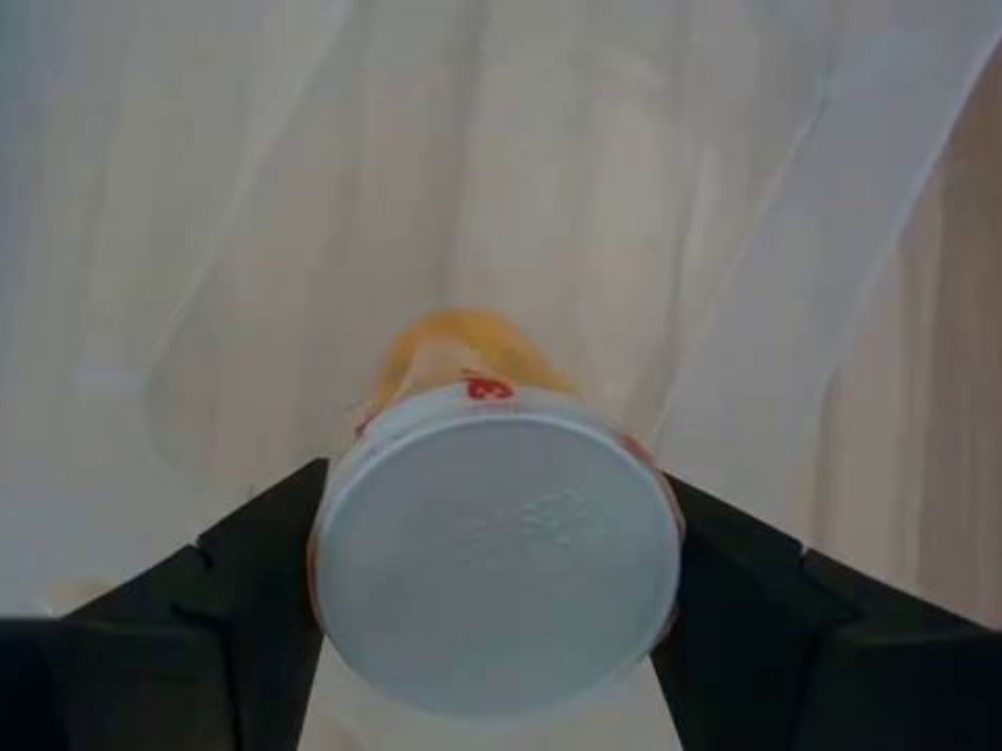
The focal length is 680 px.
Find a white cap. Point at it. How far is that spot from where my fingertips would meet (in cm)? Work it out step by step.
Where the fingertips would meet: pixel (488, 500), depth ≈ 11.0 cm
White cap: pixel (495, 553), depth ≈ 7.6 cm
Ahead = object depth - fingertip depth = 7.6 - 11.0 = -3.4 cm
Right of the fingertips ≈ -0.2 cm
Down from the fingertips ≈ 0.0 cm
Straight-line distance = sqrt(ahead^2 + right^2 + down^2) = sqrt((-3.4)^2 + (-0.2)^2 + 0.0^2) = 3.4 cm
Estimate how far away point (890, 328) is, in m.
0.145
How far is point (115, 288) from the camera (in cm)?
14.8
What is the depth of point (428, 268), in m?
0.145
